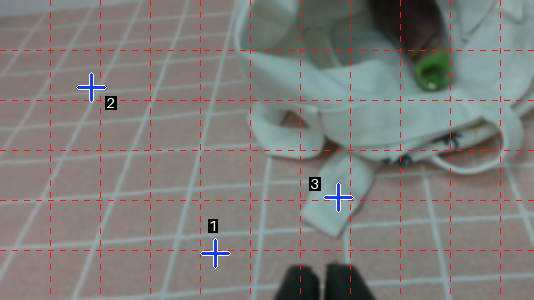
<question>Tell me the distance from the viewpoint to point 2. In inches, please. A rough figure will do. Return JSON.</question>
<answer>{"result_in": 18}</answer>
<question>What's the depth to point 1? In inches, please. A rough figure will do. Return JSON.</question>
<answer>{"result_in": 12}</answer>
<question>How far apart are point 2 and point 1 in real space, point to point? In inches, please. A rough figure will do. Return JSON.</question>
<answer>{"result_in": 8}</answer>
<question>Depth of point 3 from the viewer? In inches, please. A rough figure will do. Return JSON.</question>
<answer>{"result_in": 13}</answer>
